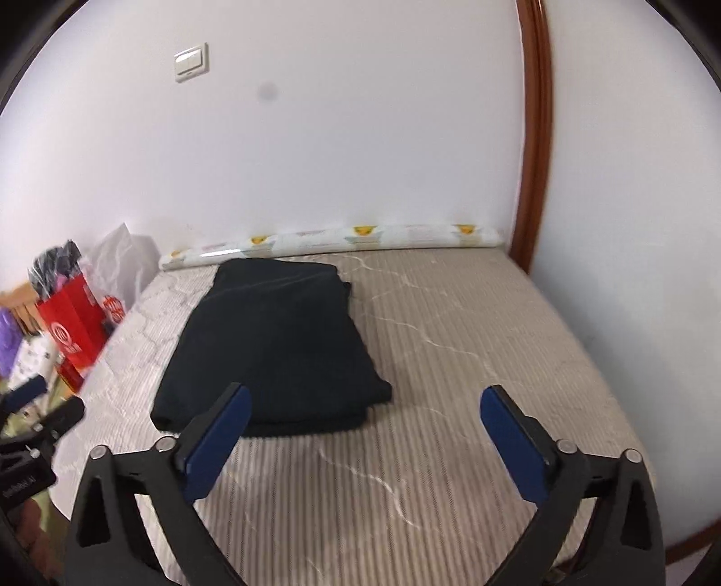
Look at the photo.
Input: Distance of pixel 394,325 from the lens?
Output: 419 mm
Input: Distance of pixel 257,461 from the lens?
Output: 244 mm
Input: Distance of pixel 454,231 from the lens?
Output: 623 mm
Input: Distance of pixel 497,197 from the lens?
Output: 627 mm
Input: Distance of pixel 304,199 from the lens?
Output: 599 mm
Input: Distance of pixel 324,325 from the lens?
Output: 318 mm
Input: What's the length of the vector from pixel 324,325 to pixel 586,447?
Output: 352 mm
